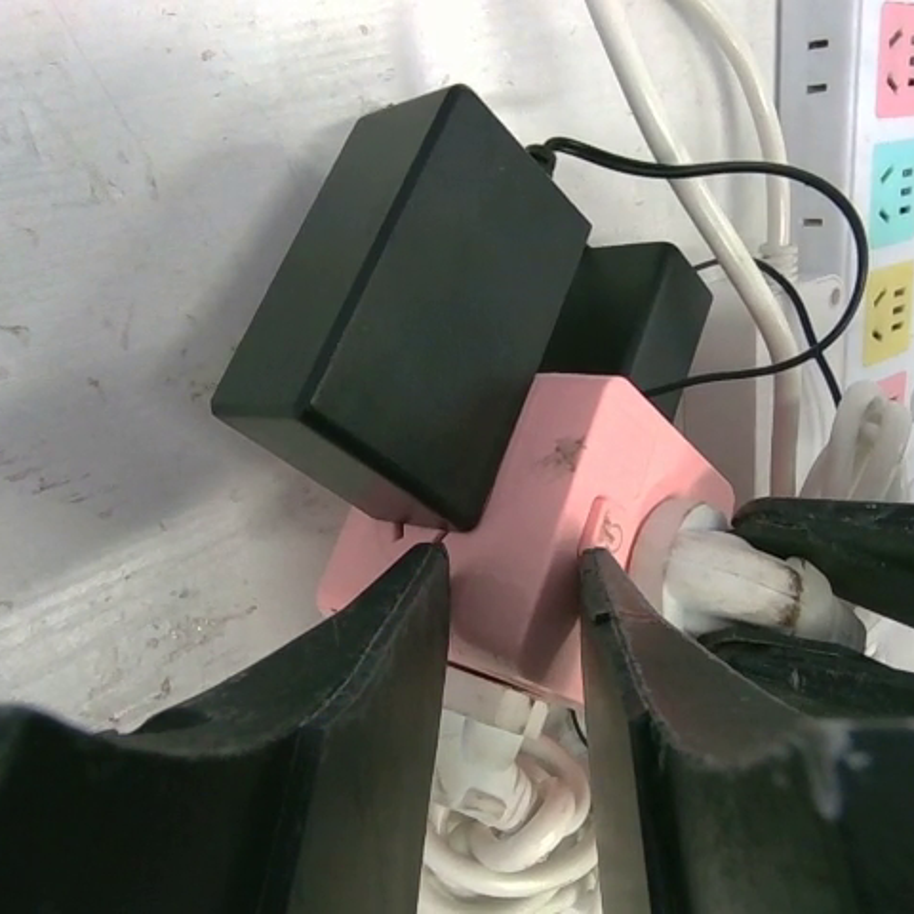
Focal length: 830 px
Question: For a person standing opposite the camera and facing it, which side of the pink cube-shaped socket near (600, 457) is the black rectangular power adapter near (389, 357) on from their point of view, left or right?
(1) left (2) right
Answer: (2) right

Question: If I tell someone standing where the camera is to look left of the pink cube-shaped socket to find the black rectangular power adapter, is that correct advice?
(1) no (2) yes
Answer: (2) yes

